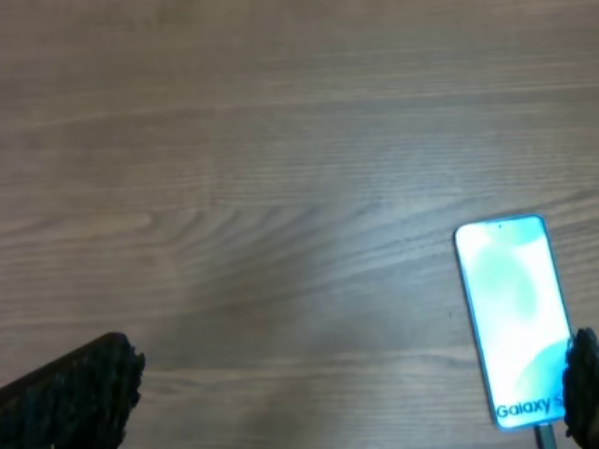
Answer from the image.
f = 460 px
In this wrist-cam shot, is the phone near (510, 274) on the left or the right side of the fingers?
Pretty sure it's right.

What's the approach distance from the fingertips to the phone near (510, 274)? Use inches. No need to be exact.
Approx. 9 inches.

